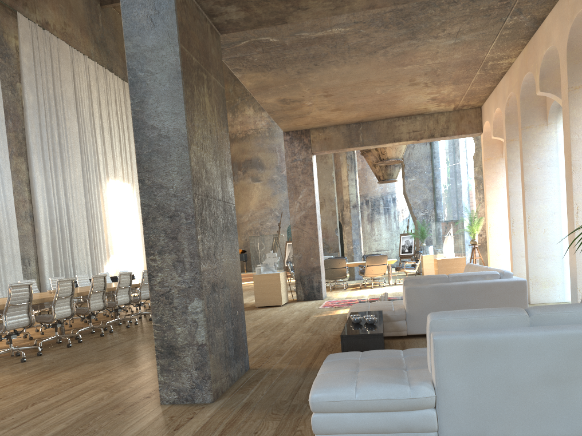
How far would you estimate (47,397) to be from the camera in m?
4.38

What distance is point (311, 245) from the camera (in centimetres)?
1147

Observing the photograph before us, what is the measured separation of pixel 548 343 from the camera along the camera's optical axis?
2511 millimetres

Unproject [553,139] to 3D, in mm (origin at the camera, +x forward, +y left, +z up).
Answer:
(8024, -4057, 1194)

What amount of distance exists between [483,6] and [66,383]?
249 inches

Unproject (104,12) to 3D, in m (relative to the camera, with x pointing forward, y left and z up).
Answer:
(20.91, 7.28, 7.96)

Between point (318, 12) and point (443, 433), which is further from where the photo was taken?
point (318, 12)

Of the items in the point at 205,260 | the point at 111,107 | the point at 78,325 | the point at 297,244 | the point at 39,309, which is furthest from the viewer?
the point at 111,107

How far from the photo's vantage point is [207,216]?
13.6 feet

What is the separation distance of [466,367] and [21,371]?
525 cm

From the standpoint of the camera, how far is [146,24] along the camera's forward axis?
4030mm

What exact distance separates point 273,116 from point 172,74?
647 cm

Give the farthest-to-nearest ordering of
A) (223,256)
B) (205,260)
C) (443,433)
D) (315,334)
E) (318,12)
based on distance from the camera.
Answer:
(315,334) → (318,12) → (223,256) → (205,260) → (443,433)

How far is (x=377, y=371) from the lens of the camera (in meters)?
2.92

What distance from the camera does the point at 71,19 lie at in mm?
18481

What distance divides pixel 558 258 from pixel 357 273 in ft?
31.7

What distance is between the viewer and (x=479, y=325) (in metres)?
2.69

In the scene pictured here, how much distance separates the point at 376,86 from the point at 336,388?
7.16 metres

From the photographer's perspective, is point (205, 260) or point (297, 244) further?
point (297, 244)

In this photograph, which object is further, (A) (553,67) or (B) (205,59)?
(A) (553,67)

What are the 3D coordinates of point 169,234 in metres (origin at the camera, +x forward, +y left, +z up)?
(3.91, 0.94, -0.13)

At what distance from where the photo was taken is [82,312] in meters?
8.10

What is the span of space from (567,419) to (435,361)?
717 millimetres
